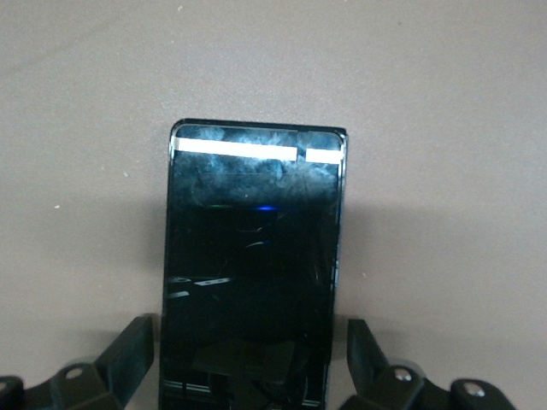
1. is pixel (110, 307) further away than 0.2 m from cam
No.
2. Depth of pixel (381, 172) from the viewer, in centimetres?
The camera is 14 cm from pixel (381, 172).
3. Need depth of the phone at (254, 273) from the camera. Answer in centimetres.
Around 13 cm.
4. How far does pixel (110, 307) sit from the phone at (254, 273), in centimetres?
roughly 7 cm
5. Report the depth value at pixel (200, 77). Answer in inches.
5 in, roughly.
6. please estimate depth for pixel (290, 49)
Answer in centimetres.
It's 14 cm away.
